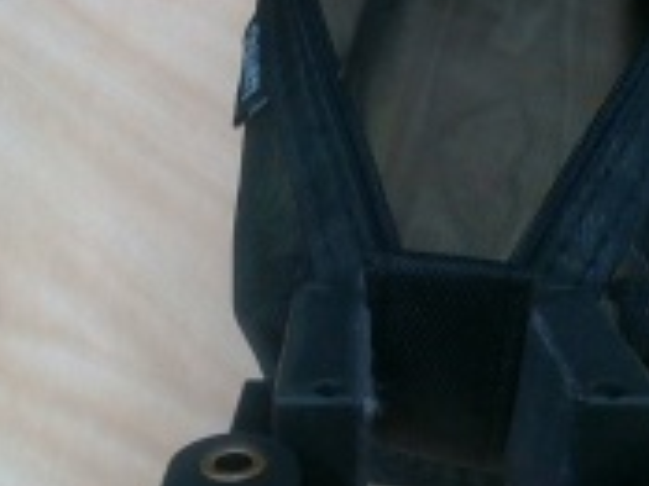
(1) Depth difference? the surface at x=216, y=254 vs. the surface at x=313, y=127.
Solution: Roughly 8.7 centimetres
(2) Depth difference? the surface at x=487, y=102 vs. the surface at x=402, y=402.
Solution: Roughly 12.0 centimetres
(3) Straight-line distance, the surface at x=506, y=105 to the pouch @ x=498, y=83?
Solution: Roughly 0.9 centimetres
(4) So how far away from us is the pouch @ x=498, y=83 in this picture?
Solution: Roughly 22.3 centimetres
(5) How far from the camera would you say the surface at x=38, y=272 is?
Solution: Roughly 20.4 centimetres
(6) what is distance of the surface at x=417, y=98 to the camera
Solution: Roughly 22.2 centimetres
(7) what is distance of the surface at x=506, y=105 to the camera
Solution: Roughly 21.8 centimetres
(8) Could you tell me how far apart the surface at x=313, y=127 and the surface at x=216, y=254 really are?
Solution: Roughly 9.2 centimetres
